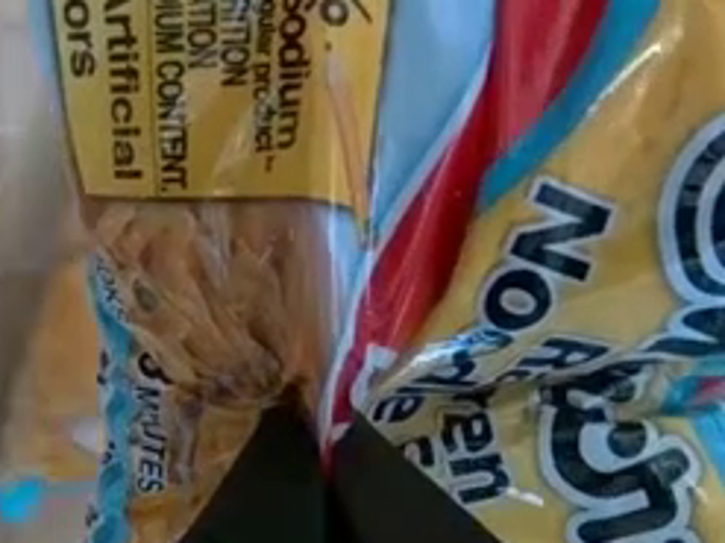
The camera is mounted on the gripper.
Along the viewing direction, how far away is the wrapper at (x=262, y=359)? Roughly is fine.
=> Roughly 10 cm from the viewpoint.
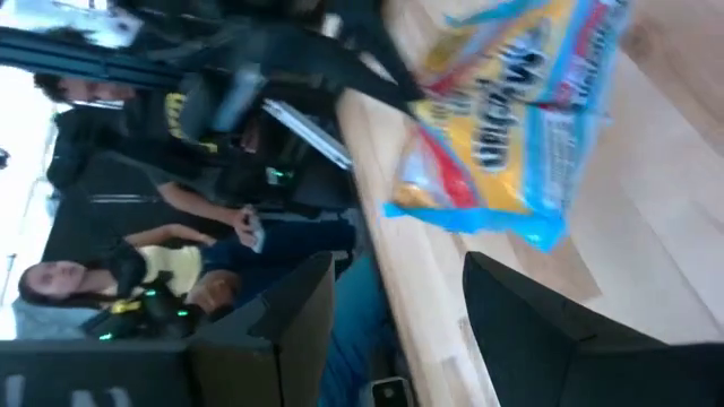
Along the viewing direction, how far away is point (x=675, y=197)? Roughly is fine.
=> Roughly 19 cm from the viewpoint.
